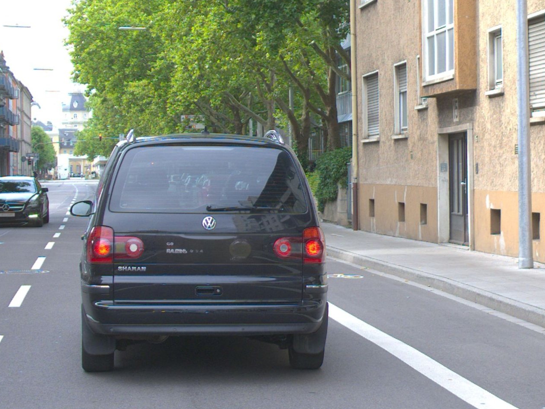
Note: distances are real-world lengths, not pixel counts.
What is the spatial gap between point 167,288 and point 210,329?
0.40 m

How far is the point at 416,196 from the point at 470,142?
3.82 meters

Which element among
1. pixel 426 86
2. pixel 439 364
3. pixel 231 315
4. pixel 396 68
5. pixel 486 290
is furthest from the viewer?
pixel 396 68

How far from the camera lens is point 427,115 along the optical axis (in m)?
27.9

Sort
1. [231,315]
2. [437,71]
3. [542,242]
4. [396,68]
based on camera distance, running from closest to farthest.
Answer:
1. [231,315]
2. [542,242]
3. [437,71]
4. [396,68]

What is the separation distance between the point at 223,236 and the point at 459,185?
16.6m

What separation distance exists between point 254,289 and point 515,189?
1308cm

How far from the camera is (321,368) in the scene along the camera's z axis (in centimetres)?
1019

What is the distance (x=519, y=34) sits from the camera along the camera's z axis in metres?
21.7

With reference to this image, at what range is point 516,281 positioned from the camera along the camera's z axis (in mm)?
17438

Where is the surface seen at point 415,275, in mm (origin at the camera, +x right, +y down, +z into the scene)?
(1941, 952, 19974)

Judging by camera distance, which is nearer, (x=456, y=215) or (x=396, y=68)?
(x=456, y=215)

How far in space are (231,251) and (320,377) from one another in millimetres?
1287

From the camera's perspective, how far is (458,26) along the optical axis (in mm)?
24305

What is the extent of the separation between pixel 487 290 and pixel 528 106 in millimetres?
5625

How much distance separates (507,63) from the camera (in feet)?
74.2

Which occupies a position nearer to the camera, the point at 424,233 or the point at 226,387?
the point at 226,387

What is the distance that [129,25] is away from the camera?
7947cm

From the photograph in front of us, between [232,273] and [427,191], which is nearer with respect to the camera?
[232,273]

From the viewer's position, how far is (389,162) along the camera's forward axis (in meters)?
31.4

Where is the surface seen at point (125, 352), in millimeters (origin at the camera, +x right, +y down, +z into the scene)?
(-980, 978, 9875)

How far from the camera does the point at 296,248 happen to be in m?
9.54

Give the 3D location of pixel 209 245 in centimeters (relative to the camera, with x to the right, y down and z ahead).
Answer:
(-41, 27, 951)
